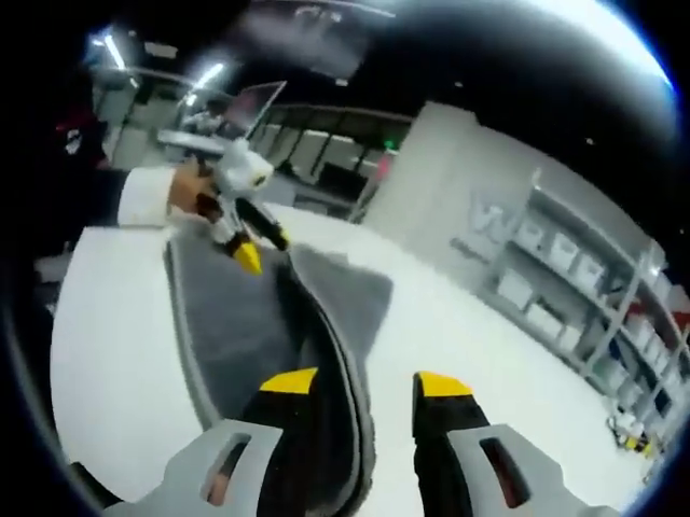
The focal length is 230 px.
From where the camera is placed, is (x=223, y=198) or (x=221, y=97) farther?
(x=221, y=97)

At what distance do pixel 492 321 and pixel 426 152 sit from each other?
92.55 inches

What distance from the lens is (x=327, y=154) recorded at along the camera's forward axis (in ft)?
12.914

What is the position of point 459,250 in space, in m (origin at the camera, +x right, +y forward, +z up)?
(1.171, 2.481, 0.207)

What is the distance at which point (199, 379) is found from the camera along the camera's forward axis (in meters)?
0.114

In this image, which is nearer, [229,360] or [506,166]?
[229,360]

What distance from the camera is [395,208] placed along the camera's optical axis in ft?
8.672

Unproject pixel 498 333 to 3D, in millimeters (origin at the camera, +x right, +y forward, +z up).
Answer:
(433, 597, -203)

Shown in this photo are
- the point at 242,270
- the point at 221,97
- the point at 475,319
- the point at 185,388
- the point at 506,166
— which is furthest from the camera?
the point at 221,97

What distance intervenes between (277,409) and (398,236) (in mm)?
2681

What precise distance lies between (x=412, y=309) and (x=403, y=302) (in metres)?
0.025

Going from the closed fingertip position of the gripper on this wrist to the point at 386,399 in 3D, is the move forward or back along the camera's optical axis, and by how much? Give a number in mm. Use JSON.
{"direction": "forward", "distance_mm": 71}

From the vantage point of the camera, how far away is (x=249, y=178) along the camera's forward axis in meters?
0.272

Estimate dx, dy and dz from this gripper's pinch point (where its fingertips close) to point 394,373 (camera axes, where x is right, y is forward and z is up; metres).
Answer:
(0.029, 0.114, -0.065)

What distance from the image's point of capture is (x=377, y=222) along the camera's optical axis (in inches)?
108.68

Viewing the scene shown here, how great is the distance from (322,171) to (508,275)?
3051mm

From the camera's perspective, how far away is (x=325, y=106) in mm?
3786

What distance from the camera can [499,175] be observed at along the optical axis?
2163 millimetres

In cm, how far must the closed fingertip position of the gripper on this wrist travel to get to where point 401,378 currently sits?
13.7

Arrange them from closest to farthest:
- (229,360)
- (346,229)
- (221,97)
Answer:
(229,360), (346,229), (221,97)

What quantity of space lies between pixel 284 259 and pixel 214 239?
114 mm

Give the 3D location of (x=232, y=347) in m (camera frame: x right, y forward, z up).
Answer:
(-0.101, 0.155, -0.063)

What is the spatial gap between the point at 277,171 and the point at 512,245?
8.968 ft

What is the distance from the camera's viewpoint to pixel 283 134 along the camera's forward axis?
447.3 cm

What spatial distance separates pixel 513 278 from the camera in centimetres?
184.0

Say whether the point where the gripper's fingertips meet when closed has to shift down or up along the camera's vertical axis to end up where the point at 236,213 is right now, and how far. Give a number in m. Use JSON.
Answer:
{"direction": "up", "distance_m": 0.130}

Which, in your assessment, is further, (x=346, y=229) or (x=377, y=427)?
(x=346, y=229)
